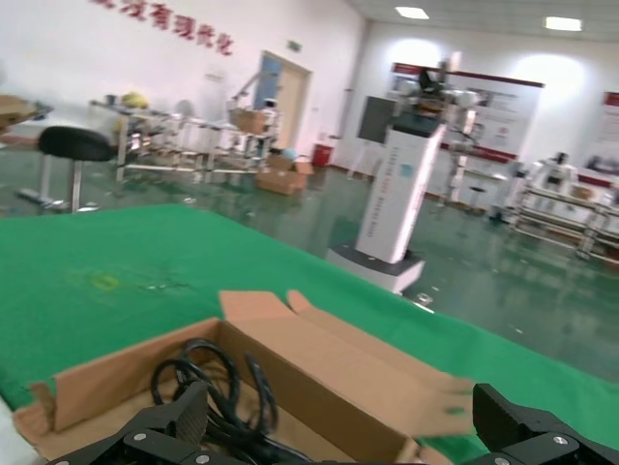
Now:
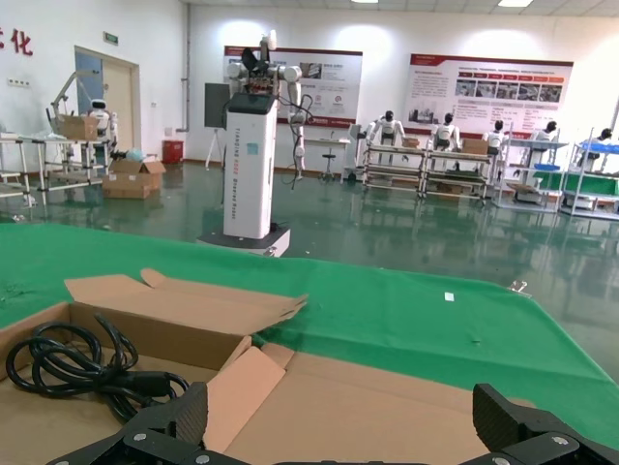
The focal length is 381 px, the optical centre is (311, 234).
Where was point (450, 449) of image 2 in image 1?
out of view
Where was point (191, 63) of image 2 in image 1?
[358, 75]
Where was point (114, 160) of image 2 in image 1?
[271, 154]
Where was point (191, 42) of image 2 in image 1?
[364, 55]
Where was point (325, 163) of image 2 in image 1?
[471, 195]
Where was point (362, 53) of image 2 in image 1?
[543, 85]
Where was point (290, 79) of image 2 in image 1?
[463, 105]
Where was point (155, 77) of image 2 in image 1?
[322, 85]
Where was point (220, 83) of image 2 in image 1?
[383, 98]
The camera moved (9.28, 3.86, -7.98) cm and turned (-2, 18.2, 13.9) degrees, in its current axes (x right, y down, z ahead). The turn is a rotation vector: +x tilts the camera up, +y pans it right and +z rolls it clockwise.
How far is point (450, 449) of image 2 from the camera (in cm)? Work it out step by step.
Same point in image 1: out of view, so can't triangulate
Depth by eye: about 34.2 cm
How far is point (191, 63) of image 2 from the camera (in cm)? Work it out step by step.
Same point in image 1: (358, 75)
Lens distortion: small
With the camera's turn undone = (358, 75) rotated by (2, -18.2, -13.9) degrees = (193, 63)
Disparity in x = 193 - 191 = 2 px, too small to triangulate
Depth by eye: about 690.2 cm
